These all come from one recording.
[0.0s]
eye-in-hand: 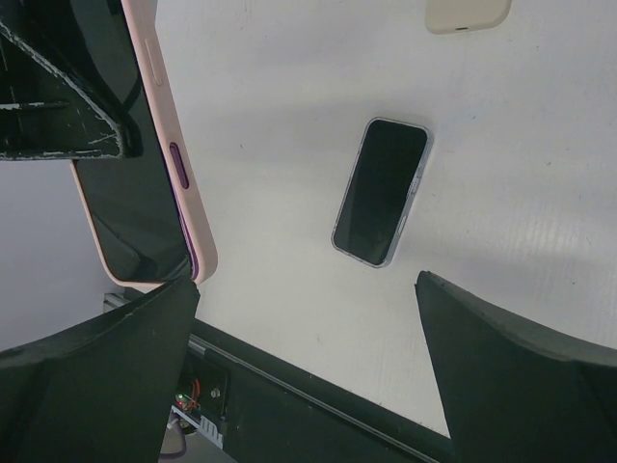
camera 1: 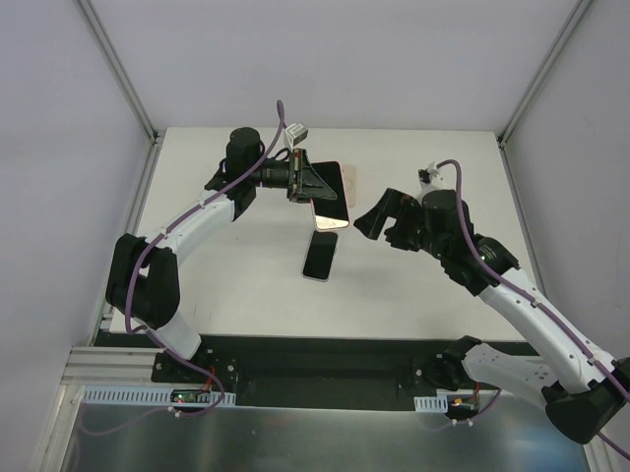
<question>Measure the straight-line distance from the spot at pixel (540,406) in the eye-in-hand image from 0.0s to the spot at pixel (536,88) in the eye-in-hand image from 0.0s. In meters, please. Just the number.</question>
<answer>0.326</answer>
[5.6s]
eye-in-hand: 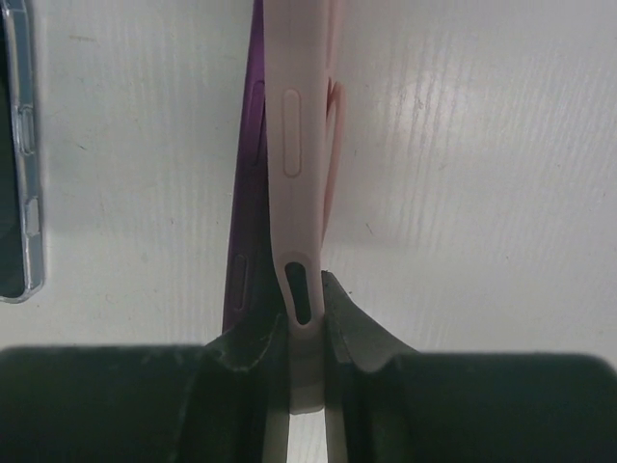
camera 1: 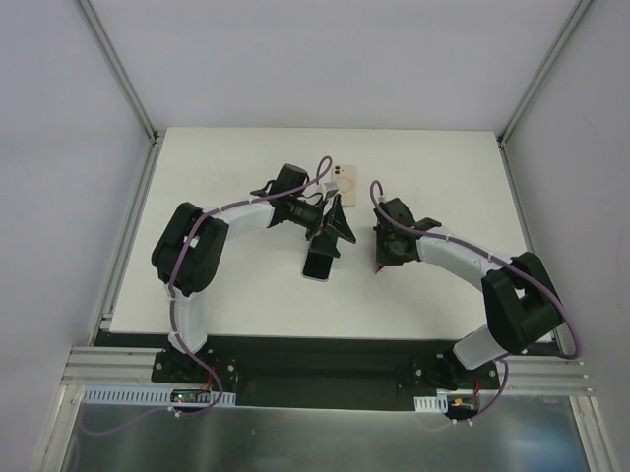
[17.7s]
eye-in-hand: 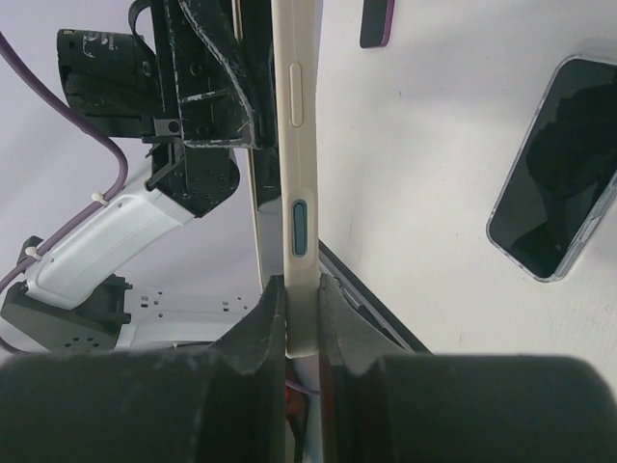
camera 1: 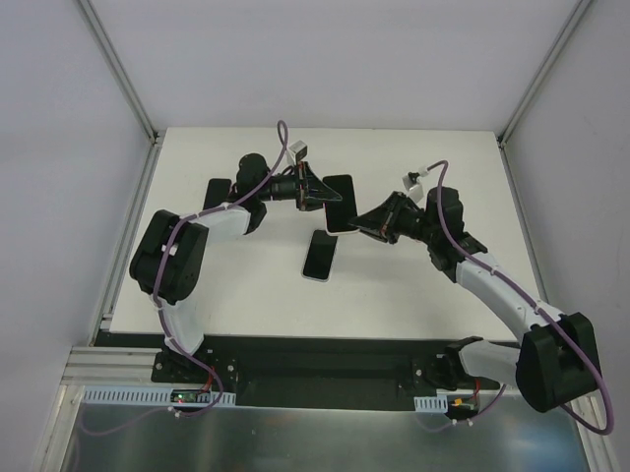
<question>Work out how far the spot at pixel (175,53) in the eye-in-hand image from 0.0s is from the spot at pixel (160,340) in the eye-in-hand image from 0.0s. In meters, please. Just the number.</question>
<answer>0.673</answer>
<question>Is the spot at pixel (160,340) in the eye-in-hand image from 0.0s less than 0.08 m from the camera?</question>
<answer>No</answer>
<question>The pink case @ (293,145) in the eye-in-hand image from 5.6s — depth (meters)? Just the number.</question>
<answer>0.080</answer>
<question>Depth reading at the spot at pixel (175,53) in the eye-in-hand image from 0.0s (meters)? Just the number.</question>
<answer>0.655</answer>
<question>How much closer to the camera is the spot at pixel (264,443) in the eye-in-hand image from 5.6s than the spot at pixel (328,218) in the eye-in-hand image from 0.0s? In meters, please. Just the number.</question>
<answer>0.372</answer>
